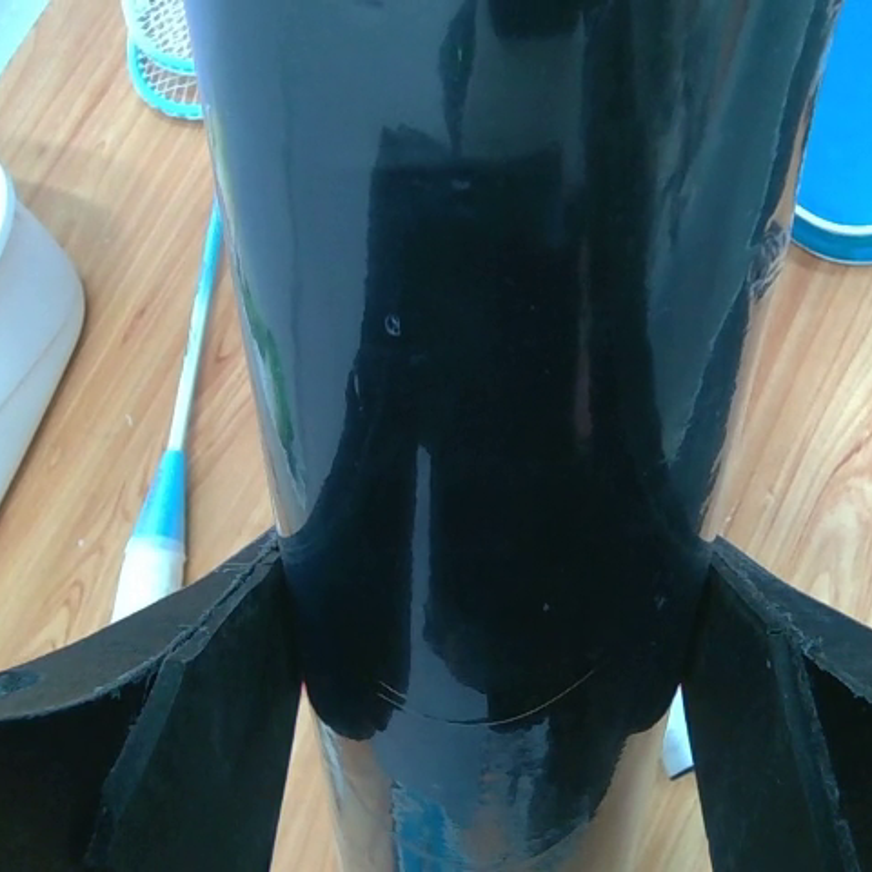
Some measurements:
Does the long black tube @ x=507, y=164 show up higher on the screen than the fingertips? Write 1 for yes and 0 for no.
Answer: 1.
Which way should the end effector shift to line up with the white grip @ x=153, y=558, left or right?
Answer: Left.
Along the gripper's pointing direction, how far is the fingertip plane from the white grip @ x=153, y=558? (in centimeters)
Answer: Approx. 9.1 cm.
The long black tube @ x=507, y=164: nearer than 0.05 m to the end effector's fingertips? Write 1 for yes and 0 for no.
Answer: 0
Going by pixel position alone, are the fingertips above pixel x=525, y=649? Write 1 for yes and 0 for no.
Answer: 1.
